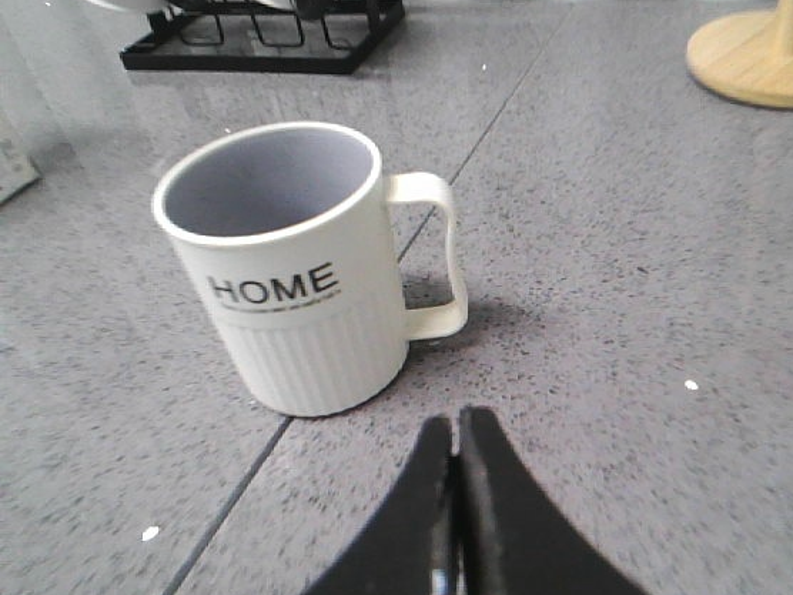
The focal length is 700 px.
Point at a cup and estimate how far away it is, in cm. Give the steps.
Location: (274, 214)
Edges: (260, 127), (396, 375)
Size in the image = sqrt((396 - 260)^2 + (375 - 127)^2) = 283 px
Real size ≈ 11.5 cm
Distance from the camera = focal length * real size / size in the image = 700 * 11.5 / 283 = 28.4 cm
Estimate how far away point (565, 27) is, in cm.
58.5
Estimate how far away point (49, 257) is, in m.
0.410
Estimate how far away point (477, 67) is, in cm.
54.6
